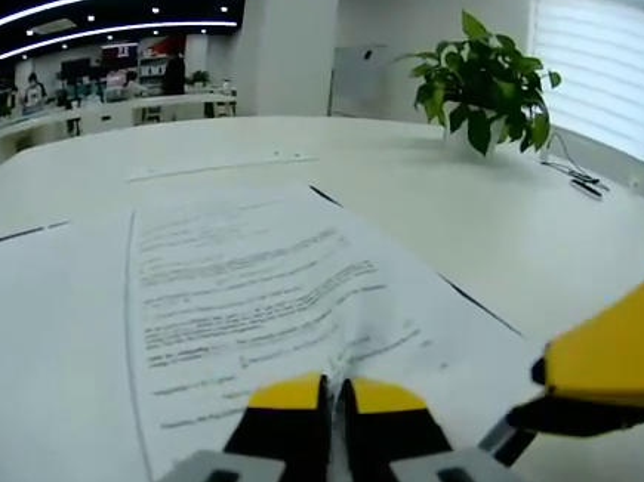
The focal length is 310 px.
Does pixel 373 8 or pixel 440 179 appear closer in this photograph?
pixel 440 179

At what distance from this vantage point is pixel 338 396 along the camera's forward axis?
11.1 centimetres

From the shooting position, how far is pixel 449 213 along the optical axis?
32.5 cm

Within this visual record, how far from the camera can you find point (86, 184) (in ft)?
1.10

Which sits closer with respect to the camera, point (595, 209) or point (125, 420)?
point (125, 420)

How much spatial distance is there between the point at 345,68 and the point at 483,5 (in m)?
1.75

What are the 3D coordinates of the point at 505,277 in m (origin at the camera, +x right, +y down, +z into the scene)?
(0.147, 0.030, 0.218)

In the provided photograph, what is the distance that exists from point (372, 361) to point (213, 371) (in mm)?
69

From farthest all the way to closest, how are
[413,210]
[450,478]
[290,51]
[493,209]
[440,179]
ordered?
[290,51], [440,179], [493,209], [413,210], [450,478]

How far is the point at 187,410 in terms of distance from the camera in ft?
0.33

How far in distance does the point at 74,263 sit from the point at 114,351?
4.05 inches

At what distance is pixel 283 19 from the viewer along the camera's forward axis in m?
2.19

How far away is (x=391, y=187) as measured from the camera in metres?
0.39

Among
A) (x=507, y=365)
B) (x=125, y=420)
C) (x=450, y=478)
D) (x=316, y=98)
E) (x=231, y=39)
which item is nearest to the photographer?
(x=450, y=478)

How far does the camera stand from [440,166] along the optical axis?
0.54m

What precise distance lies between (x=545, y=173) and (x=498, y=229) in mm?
617

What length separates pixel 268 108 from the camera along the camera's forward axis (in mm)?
2542

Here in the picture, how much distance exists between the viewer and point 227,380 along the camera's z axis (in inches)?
4.52

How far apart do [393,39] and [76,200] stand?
10.901 feet

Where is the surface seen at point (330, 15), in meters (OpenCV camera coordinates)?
(0.059, -2.112, 2.362)

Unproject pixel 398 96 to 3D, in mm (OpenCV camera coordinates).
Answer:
(737, -1401, 2728)

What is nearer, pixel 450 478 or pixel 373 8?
pixel 450 478

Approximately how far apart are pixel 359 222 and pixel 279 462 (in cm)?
21.8
